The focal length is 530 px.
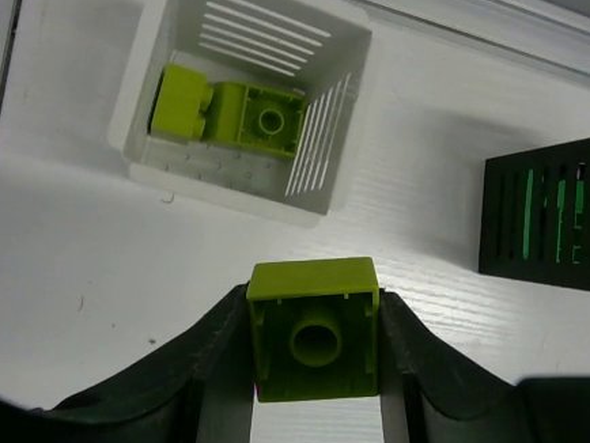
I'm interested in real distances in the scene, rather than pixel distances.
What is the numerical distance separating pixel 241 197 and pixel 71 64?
14.7cm

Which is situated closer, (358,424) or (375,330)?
(375,330)

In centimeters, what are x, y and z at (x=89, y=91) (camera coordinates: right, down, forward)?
(-10.4, -6.6, 28.1)

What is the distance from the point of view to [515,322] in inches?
13.28

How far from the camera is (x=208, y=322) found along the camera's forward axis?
0.117m

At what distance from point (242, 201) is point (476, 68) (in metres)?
0.215

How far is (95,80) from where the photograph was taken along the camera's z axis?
0.282 m

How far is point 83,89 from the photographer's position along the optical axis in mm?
281

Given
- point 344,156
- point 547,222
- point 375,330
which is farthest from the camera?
point 547,222

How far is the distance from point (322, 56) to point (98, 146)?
4.91 inches

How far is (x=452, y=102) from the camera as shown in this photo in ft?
1.077

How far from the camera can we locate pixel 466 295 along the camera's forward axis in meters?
0.329

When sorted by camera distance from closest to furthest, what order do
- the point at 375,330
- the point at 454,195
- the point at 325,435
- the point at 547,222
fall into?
the point at 375,330, the point at 547,222, the point at 325,435, the point at 454,195

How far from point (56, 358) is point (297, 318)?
0.193m

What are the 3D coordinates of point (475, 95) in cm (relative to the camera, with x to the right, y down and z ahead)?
(11.5, -8.0, 33.2)

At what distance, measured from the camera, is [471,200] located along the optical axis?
331 mm

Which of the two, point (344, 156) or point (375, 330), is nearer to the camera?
point (375, 330)

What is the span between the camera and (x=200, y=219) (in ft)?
0.961

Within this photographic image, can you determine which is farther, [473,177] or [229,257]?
[473,177]

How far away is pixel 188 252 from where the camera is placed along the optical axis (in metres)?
0.291

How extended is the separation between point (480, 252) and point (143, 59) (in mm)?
233

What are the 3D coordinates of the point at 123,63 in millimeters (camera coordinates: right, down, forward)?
(-88, -82, 285)

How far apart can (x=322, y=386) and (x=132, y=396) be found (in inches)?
2.65
